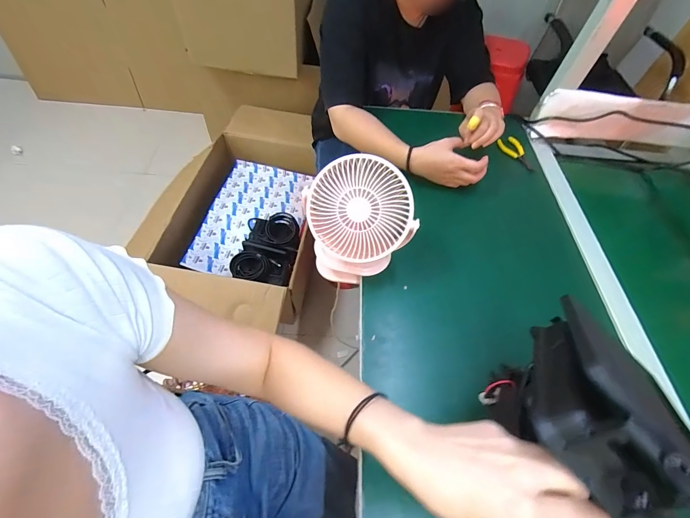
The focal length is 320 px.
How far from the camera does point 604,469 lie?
0.719 ft

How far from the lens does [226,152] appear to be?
1.47 meters

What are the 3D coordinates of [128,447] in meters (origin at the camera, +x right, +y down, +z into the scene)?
(-0.145, 0.127, 0.217)

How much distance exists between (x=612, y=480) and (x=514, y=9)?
76.66 inches

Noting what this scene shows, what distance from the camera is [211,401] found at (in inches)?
19.42

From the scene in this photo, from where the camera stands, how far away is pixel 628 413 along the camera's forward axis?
207 millimetres

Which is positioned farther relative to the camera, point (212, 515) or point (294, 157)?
point (294, 157)

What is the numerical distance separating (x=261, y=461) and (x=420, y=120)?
0.77 m

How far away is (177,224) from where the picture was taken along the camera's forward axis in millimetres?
1641

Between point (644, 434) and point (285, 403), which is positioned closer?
point (644, 434)

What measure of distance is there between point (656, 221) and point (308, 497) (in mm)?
1035

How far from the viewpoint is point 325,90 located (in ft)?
2.85

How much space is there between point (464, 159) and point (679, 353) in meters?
0.78

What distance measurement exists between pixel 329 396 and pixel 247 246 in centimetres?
84.6

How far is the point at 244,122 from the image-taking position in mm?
1365

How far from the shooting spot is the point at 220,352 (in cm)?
32.8

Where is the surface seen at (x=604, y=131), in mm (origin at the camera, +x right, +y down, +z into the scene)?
(608, -297, 753)

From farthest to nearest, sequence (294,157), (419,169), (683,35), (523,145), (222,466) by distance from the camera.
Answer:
(683,35) > (294,157) > (523,145) > (419,169) > (222,466)

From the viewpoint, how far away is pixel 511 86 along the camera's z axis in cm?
139.0

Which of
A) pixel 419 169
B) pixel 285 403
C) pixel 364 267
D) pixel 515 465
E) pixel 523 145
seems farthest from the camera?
pixel 523 145

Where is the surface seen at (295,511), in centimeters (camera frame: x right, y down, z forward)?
(-7.3, 37.2, 47.5)

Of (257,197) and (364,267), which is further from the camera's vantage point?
(257,197)

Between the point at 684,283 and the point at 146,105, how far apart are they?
257.7 centimetres
